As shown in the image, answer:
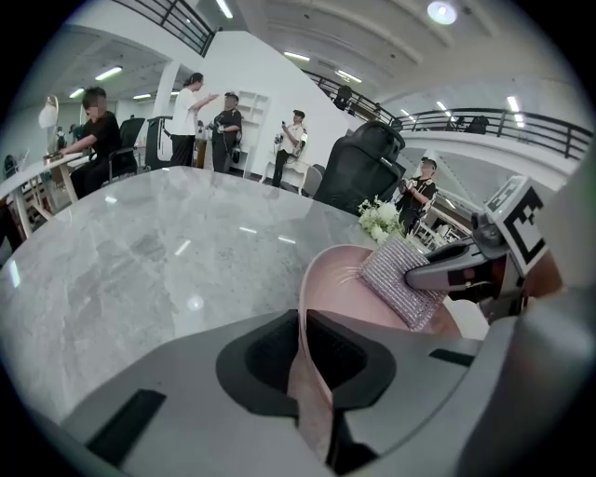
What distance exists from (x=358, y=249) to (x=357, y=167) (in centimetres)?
59.7

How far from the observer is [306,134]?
9.227 feet

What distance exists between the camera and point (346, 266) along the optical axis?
0.652ft

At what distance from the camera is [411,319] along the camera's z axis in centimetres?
15.3

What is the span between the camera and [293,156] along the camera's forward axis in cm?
271.8

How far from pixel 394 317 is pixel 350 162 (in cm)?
66.7

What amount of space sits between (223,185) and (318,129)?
3.585 metres

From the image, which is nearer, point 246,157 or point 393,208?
point 393,208

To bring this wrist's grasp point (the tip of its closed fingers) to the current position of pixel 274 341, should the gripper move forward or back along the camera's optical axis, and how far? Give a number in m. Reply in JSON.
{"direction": "back", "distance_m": 0.039}

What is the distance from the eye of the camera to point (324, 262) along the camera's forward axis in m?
0.169

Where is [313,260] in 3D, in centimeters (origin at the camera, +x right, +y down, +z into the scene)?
(1.3, 1.9, 14.9)

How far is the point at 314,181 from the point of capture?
1.359 m

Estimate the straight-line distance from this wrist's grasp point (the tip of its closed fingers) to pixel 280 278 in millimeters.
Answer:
61

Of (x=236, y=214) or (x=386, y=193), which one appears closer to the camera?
(x=236, y=214)

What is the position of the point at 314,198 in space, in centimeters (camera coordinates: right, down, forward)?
(7.4, -24.8, 77.8)

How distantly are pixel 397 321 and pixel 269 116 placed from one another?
3.893 m

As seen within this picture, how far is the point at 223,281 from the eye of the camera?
130 millimetres

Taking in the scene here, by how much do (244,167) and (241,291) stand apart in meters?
3.548

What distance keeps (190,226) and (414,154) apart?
4.999 metres

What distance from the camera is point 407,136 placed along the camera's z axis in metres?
2.929

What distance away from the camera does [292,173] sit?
313.6 centimetres

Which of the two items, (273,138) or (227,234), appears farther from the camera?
(273,138)

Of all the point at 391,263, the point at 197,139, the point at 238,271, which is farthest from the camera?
the point at 197,139

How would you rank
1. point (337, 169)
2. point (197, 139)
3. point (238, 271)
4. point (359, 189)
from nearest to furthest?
point (238, 271) → point (337, 169) → point (359, 189) → point (197, 139)

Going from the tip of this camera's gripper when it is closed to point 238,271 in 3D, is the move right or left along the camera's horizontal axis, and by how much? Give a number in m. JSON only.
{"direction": "left", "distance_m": 0.077}

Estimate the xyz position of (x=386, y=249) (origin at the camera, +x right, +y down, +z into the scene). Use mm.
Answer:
(125, 10, 189)

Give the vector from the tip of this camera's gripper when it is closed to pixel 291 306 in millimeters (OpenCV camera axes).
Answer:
(-18, 12, 26)
